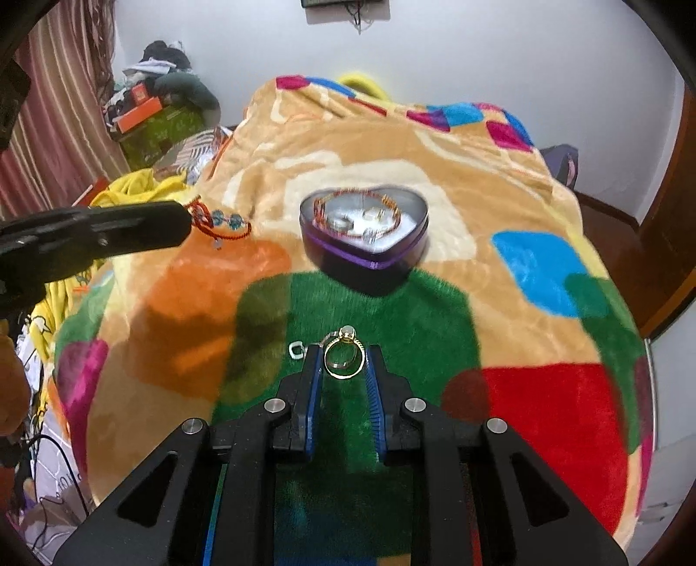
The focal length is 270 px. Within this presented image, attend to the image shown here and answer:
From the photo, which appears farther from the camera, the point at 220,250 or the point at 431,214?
the point at 431,214

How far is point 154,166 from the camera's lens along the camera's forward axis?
0.92m

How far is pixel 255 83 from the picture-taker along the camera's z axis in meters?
1.18

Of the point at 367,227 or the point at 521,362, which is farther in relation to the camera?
the point at 367,227

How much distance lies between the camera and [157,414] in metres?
0.12

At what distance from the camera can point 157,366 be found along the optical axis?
13.1 centimetres

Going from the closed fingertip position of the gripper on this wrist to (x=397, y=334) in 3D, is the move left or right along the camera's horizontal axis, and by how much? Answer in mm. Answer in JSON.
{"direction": "right", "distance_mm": 34}

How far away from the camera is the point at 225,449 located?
0.207 feet

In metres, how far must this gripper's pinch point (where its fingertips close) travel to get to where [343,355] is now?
0.02

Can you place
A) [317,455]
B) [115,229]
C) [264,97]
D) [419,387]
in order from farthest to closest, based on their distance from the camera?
[264,97], [419,387], [317,455], [115,229]

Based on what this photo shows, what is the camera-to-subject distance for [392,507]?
0.299 feet

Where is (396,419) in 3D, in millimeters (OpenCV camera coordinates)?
(17, 40, 74)

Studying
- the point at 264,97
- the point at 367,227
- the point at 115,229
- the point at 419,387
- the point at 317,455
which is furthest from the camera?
the point at 264,97

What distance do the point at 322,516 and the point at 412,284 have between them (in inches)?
5.89

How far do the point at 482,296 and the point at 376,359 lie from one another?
0.10 metres

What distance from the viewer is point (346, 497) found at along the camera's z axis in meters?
0.10

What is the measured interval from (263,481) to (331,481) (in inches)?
2.74

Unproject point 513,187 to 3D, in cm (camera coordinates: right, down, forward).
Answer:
(21.3, -12.3, 26.0)

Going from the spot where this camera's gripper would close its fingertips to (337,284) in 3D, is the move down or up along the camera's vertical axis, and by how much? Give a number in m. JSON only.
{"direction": "up", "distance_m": 0.039}

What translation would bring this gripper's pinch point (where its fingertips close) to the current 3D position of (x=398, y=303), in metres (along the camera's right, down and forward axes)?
(0.037, -0.027, 0.042)

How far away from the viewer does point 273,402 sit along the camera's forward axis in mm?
78

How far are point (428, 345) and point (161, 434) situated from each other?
0.16 m

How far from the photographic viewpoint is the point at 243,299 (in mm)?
170

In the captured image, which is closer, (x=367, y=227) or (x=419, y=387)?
(x=419, y=387)

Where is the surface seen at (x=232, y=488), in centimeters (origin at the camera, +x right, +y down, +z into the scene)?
(-2.4, 4.6, 4.5)

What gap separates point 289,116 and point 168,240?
22.40 inches

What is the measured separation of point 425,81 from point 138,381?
58.57 inches
